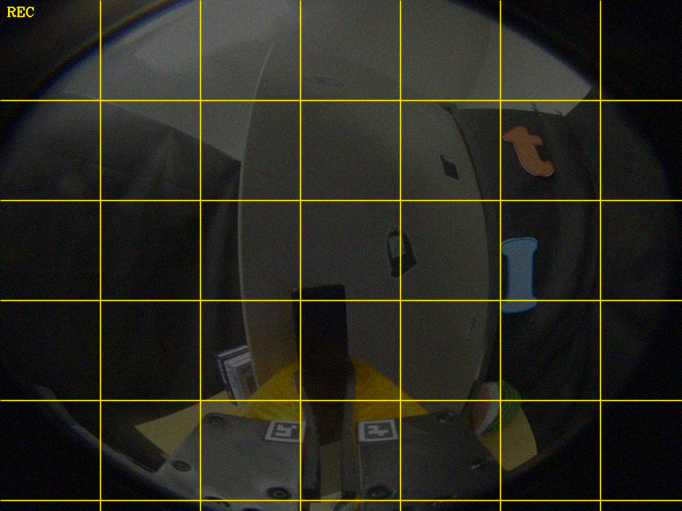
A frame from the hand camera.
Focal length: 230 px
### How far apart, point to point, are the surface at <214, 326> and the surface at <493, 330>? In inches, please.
Roughly 36.9 in.

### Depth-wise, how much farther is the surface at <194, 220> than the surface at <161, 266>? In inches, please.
Roughly 6.0 in.

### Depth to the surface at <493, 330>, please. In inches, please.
Roughly 11.2 in.

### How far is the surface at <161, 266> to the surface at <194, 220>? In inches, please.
Roughly 10.1 in.

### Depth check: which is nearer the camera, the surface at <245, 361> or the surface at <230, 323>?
The surface at <245, 361>.

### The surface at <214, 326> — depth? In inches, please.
Roughly 31.9 in.

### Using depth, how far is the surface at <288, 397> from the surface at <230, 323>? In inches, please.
Roughly 37.5 in.

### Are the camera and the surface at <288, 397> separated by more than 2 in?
Yes.

